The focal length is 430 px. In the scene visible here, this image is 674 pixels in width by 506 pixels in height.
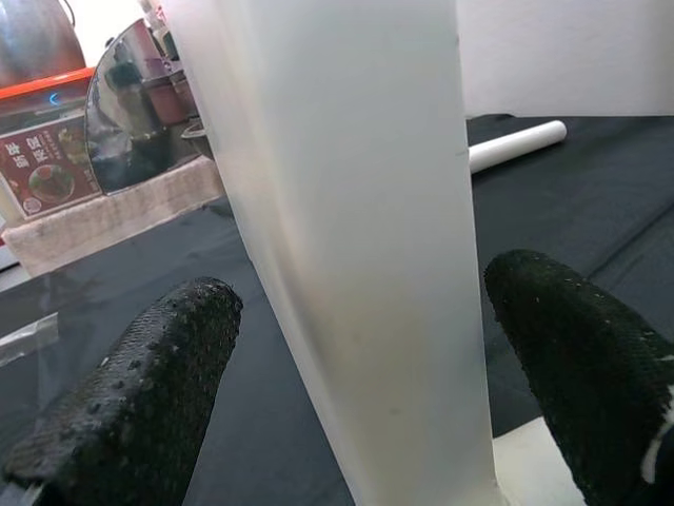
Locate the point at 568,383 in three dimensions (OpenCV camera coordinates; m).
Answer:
(0.039, 0.023, 0.074)

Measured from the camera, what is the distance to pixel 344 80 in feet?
0.233

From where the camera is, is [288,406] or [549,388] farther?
[288,406]

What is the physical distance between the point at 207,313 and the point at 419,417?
5.6cm

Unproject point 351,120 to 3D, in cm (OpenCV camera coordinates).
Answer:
(0.2, -2.2, 7.4)

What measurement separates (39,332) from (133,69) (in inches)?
34.43

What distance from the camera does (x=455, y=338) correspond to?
96 mm

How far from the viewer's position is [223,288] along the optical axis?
0.099 m

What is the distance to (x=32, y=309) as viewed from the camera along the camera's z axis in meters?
0.487

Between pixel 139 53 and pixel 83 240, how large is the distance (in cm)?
49.4

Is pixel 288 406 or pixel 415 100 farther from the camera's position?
pixel 288 406

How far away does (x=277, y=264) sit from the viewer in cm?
9.2

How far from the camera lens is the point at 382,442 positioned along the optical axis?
105 mm

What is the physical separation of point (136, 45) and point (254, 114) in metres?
1.232

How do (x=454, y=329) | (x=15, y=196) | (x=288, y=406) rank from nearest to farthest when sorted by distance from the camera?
(x=454, y=329), (x=288, y=406), (x=15, y=196)

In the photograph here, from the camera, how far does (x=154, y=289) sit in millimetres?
443

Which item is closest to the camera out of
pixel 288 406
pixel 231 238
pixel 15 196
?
pixel 288 406

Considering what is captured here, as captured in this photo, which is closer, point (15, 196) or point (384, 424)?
point (384, 424)

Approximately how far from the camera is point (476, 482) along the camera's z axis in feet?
0.399

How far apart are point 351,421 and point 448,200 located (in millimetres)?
56

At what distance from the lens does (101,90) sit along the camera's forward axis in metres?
1.015

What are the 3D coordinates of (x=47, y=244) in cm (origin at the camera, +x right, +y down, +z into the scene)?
(-68.5, -1.2, 99.4)

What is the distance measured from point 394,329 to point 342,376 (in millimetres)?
16
